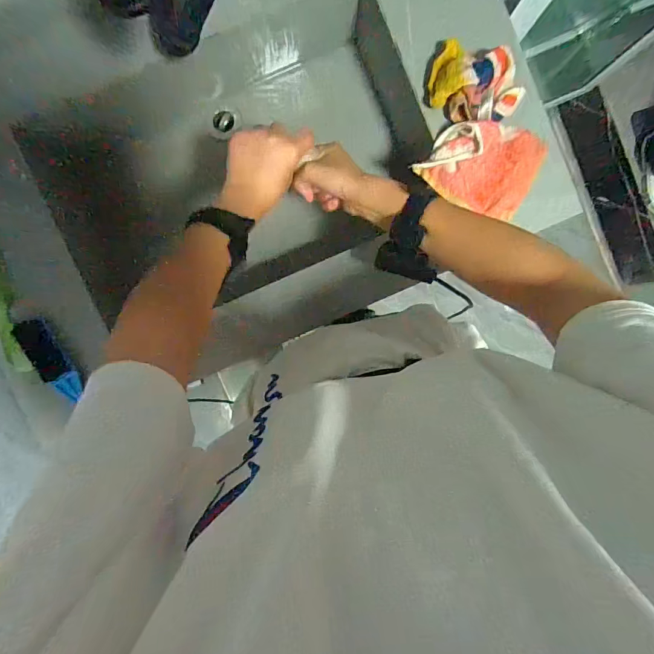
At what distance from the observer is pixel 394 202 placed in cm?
38.8

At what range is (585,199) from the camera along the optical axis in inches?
50.85

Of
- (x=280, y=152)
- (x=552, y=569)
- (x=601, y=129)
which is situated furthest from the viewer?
(x=601, y=129)

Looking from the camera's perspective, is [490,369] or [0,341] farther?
[0,341]

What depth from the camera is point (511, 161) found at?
508mm

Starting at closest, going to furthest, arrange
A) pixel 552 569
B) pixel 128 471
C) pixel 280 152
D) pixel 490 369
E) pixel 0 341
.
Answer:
1. pixel 552 569
2. pixel 128 471
3. pixel 490 369
4. pixel 280 152
5. pixel 0 341

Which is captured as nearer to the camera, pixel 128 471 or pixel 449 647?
pixel 449 647

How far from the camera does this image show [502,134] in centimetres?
49.7

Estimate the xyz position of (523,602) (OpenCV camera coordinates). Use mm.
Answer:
(74, 104, 149)

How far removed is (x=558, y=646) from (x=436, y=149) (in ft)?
1.673

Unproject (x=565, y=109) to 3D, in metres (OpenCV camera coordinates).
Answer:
(0.768, -0.702, 1.272)

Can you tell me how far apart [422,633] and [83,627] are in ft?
0.433

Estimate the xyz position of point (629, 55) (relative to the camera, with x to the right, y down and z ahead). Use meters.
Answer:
(0.828, -0.742, 1.080)

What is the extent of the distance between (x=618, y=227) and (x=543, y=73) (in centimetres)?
57.9

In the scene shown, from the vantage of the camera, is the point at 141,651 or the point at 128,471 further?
the point at 128,471

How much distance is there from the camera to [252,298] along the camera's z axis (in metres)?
0.485

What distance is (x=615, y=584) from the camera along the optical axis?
13.7 centimetres

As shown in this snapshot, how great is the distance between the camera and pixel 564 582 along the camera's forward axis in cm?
14.7

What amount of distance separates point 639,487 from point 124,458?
0.248 m

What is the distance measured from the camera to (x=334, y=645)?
0.490 ft

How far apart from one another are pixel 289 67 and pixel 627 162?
1.219 m

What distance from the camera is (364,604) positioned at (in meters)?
0.163

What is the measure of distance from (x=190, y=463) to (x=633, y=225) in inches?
62.80
